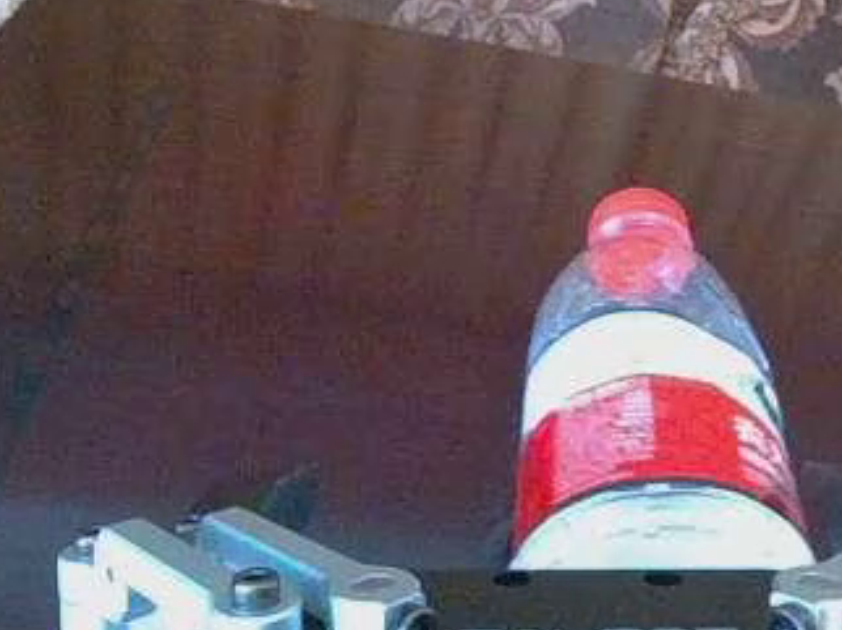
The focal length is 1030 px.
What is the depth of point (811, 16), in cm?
144.6
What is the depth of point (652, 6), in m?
1.497
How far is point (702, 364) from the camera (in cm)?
24.0
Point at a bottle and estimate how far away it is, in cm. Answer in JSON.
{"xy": [655, 466], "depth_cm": 21.0}
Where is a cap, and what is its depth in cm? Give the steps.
Location: (644, 257)
Edges: (589, 243), (691, 243)
Size in the image = 691 − 589 = 102 px
Actual size ≈ 3.0 cm
Depth = focal length × actual size / size in the image = 1030 × 3.0 / 102 = 30.3 cm
